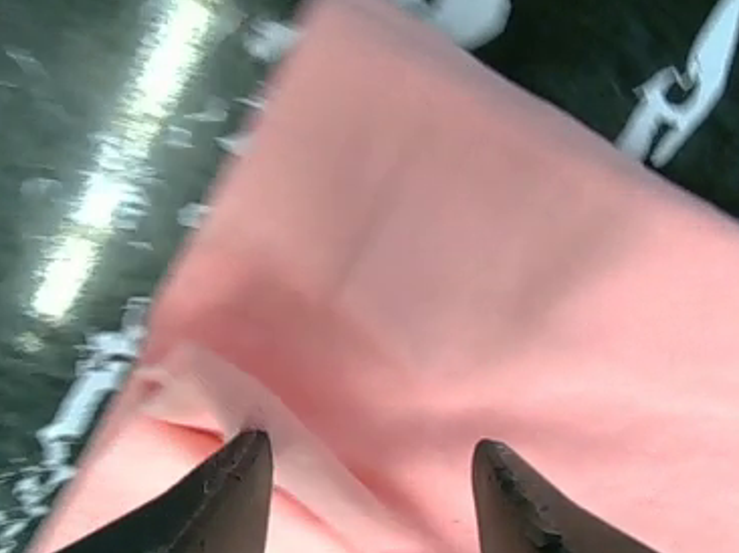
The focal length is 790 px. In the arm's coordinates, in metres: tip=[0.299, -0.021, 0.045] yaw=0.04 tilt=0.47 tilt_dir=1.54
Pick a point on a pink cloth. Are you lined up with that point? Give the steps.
Pink cloth: at (429, 269)
Spot straight below the gripper: (366, 390)
Error right in the picture ≈ 0.013 m
Error up in the picture ≈ 0.029 m
Picture right, in the arm's axes = (cos(yaw), sin(yaw)) = (cos(0.04), sin(0.04)) = (0.999, 0.040)
Picture up, in the arm's axes = (-sin(yaw), cos(yaw)) = (-0.040, 0.999)
Move = error right × picture right + error up × picture up = 0.013 × (0.999, 0.040) + 0.029 × (-0.040, 0.999) = (0.012, 0.029) m
New position = tip + move = (0.299, -0.021) + (0.012, 0.029) = (0.311, 0.008) m
Length of the move = √(0.012² + 0.029²) = 0.031 m
Lined up (within 0.02 m)? 0.031 ≥ 0.02, so no
